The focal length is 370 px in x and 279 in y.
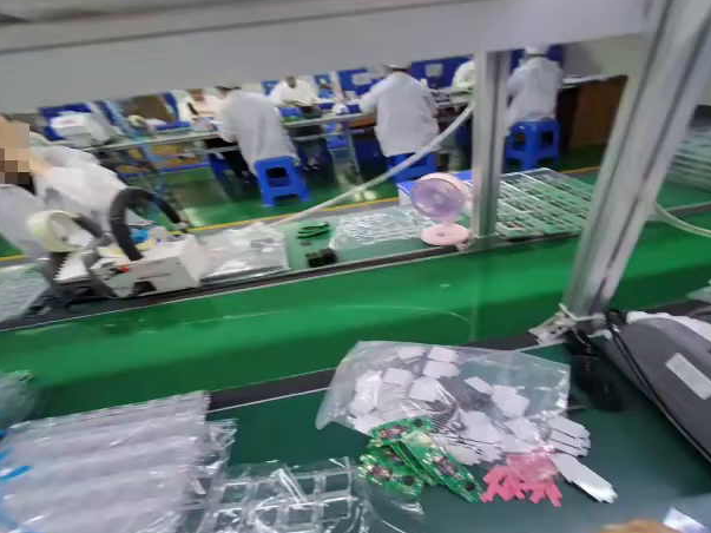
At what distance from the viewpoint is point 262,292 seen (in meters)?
0.90

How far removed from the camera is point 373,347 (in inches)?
20.94

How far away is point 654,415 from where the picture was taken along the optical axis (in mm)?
385

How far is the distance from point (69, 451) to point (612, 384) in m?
0.64

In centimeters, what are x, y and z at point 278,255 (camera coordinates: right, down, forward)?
(-17.2, -3.0, 90.0)

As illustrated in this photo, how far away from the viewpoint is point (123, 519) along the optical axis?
0.35 meters

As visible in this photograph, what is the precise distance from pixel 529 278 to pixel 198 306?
2.566ft

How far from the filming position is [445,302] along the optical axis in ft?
3.02

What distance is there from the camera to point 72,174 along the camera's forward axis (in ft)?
3.58

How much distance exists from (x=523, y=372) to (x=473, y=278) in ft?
1.50

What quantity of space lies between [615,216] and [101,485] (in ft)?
2.09

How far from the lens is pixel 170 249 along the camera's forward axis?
80.9cm

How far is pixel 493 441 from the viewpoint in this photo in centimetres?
37.2

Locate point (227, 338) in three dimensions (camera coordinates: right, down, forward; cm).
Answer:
(-30.1, 23.5, 92.9)

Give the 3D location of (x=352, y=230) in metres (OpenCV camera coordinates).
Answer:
(-0.002, -0.121, 0.994)

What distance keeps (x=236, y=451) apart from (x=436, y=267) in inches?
24.59

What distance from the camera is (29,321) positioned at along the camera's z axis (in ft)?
2.79
